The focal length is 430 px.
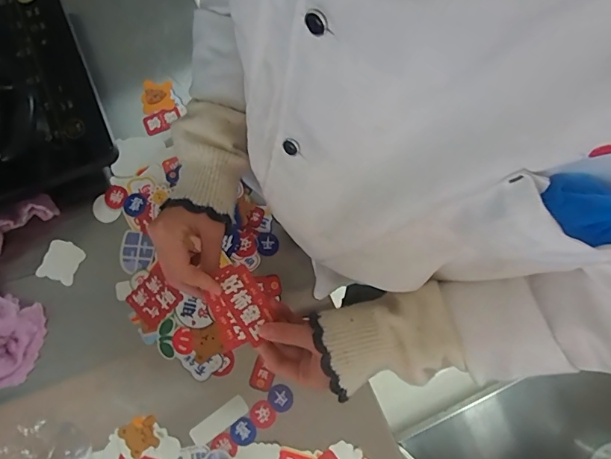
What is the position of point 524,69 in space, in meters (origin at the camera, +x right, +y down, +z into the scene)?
(0.091, -0.067, 0.184)

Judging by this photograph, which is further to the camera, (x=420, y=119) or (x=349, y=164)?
(x=349, y=164)

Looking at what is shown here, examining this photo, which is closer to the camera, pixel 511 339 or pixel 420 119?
pixel 420 119

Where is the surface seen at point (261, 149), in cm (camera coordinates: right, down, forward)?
(-3.7, -6.7, 34.8)

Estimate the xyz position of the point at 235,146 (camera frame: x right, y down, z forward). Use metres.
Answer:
(-0.065, -0.076, 0.381)

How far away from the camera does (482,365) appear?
34.9 centimetres

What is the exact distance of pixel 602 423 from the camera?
3.839 ft

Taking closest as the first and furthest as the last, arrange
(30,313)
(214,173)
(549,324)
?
(549,324) → (214,173) → (30,313)

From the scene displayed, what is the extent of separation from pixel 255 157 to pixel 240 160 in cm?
3.2

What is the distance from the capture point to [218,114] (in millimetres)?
372

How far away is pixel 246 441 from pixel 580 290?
0.366 m

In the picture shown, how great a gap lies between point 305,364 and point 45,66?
0.449 meters

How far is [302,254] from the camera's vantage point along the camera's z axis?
53.2 centimetres

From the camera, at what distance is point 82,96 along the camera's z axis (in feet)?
1.579

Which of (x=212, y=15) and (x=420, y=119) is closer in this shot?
(x=420, y=119)

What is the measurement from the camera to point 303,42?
0.244 metres

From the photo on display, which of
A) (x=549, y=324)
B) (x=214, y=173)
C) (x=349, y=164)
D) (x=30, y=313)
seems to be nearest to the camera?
(x=349, y=164)

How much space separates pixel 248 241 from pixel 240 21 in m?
0.286

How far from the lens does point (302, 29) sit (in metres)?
0.239

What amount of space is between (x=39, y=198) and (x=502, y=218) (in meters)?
0.487

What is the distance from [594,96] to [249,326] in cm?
30.5

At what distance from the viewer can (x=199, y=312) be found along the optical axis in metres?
0.500

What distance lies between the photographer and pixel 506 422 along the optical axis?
118.0 cm
